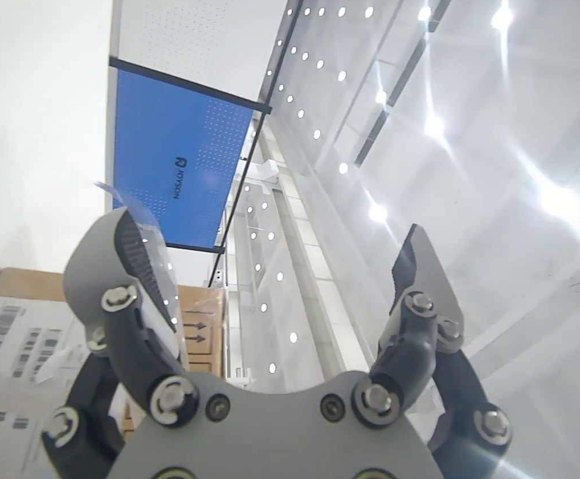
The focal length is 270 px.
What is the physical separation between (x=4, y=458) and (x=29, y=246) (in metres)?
0.16

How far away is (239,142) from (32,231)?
2.00 m

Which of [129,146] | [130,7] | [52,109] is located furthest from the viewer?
[129,146]

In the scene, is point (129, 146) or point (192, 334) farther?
point (129, 146)

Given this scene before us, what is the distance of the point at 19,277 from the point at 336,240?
976.8 cm

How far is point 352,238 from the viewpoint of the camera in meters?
9.85

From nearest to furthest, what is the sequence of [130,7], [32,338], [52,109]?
1. [32,338]
2. [52,109]
3. [130,7]

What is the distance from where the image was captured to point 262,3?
1.53 metres

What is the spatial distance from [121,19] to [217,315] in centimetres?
210.6

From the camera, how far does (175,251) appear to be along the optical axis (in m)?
2.62

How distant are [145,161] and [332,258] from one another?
850.4 cm

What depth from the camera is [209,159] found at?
210.7 centimetres

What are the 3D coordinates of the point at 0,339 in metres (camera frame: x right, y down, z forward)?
(-0.186, 0.066, 0.162)

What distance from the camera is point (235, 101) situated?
186.4cm

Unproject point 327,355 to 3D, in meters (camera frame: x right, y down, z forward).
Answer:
(1.081, 3.371, 8.218)

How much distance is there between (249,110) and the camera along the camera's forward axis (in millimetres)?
1928

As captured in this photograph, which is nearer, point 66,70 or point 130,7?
point 66,70

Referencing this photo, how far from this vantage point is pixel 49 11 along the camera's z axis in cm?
16.2

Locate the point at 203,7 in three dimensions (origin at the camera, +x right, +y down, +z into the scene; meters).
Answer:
(-0.531, -1.419, 1.489)

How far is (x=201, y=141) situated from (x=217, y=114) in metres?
0.24

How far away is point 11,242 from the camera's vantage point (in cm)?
19.2

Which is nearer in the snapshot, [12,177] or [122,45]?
[12,177]

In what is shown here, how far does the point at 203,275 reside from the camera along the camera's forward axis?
113.98 inches
